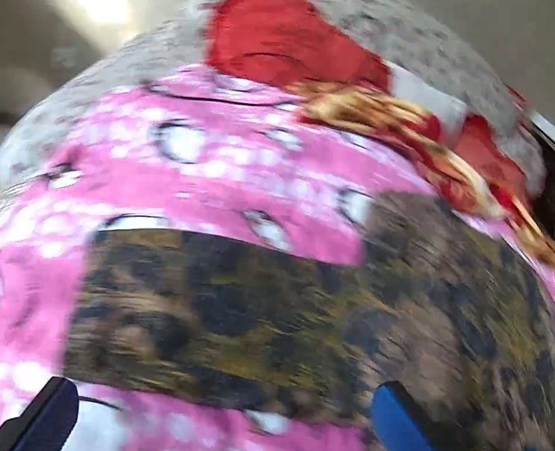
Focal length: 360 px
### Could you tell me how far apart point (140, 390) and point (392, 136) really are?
43.0 centimeters

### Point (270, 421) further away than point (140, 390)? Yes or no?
yes

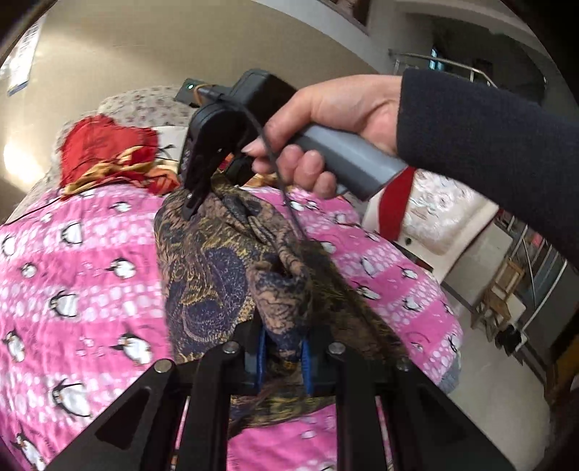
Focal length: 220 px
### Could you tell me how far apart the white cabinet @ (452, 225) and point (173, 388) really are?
79.0 centimeters

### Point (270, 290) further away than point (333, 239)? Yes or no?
no

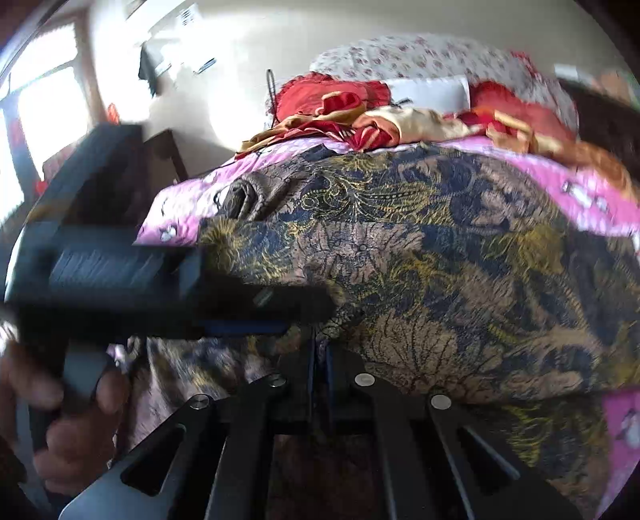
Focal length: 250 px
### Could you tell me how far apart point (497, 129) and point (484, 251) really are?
32.1 centimeters

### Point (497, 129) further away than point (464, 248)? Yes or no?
yes

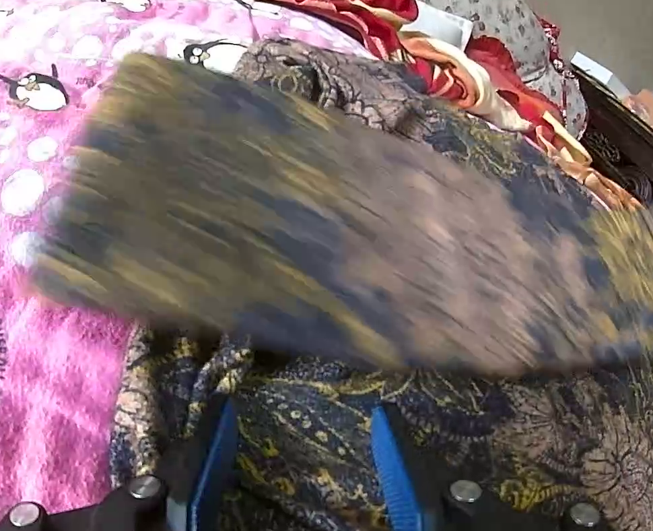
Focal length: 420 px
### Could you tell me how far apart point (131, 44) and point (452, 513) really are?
27.0 centimeters

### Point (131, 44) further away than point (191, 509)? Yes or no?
yes

